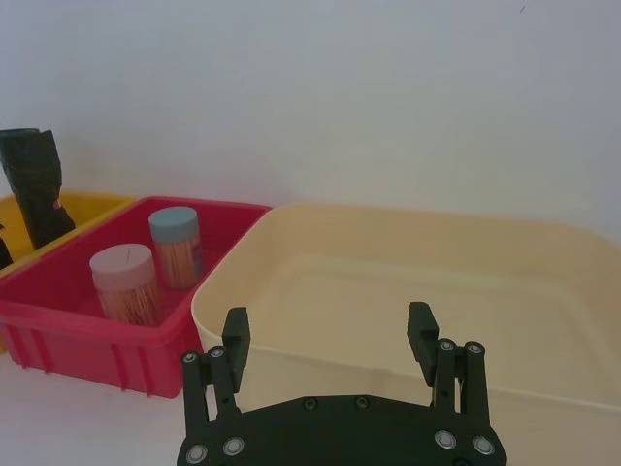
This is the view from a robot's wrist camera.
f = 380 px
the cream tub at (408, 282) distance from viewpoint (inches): 17.4
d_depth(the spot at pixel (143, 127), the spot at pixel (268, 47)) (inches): 2.8
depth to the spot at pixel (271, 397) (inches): 8.7
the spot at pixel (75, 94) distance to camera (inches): 19.0
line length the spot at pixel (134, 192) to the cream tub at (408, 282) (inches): 14.9
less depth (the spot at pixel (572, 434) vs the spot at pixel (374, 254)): spot at pixel (572, 434)
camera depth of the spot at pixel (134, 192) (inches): 20.6
